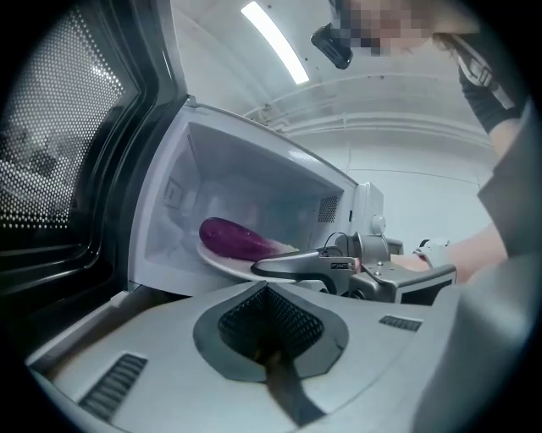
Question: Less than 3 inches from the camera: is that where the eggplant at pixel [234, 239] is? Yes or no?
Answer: No.

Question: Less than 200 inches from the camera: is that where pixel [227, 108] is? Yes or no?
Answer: Yes.

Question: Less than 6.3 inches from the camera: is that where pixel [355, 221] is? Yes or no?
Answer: No.

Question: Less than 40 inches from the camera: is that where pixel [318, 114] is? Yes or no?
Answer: No.

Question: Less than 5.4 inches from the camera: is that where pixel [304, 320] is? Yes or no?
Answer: Yes.

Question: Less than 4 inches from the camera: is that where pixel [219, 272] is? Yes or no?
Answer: No.

